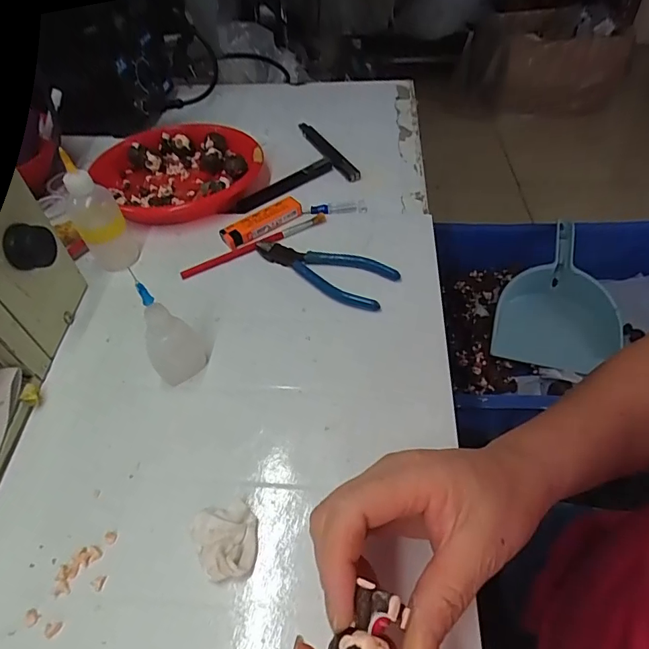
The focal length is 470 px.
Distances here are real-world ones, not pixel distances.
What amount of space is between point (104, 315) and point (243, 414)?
158 millimetres

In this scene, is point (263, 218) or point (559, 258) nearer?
point (263, 218)

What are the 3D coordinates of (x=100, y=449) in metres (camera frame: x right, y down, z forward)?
(-0.149, 0.083, 0.311)

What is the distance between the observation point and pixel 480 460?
8.94 inches

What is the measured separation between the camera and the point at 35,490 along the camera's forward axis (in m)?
0.29

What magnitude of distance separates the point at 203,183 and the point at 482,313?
564 mm

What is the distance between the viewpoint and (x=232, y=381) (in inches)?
13.31

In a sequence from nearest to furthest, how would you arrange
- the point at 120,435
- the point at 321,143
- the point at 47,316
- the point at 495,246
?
the point at 120,435, the point at 47,316, the point at 321,143, the point at 495,246

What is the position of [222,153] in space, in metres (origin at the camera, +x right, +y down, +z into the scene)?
(-0.107, -0.180, 0.492)

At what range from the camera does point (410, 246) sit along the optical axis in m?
0.41

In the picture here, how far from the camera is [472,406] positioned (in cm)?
63.6

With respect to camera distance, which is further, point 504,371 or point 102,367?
point 504,371

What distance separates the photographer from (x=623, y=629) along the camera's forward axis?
0.23 metres

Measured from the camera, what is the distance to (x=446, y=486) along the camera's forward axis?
0.685ft

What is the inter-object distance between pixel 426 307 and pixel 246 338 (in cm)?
14.4

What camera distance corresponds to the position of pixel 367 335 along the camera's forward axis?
0.36 m

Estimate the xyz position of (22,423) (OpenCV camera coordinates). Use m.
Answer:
(-0.205, 0.067, 0.317)

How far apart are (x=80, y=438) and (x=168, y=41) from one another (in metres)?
0.50

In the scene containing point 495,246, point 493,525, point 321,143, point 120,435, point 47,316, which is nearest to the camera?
point 493,525

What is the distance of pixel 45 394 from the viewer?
0.34 m

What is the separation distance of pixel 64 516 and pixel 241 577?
4.68 inches

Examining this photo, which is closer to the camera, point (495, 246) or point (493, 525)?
point (493, 525)

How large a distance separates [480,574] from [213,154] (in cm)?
43.8
